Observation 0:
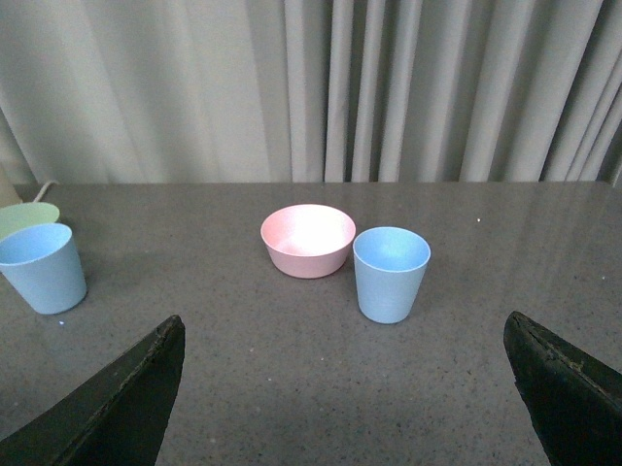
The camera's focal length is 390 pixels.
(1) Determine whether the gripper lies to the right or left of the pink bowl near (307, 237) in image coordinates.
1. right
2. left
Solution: 1
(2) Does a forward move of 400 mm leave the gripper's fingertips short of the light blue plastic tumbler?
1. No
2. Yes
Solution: 1
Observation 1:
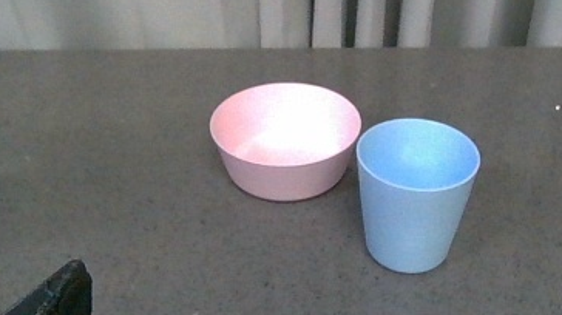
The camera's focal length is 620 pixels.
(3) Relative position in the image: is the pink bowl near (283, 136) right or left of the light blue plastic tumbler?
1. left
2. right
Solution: 1
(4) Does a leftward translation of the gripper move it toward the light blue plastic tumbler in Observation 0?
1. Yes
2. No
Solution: 1
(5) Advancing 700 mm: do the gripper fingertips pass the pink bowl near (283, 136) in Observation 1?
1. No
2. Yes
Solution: 2
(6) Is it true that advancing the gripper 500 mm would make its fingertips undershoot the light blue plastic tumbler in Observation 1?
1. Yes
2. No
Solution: 2
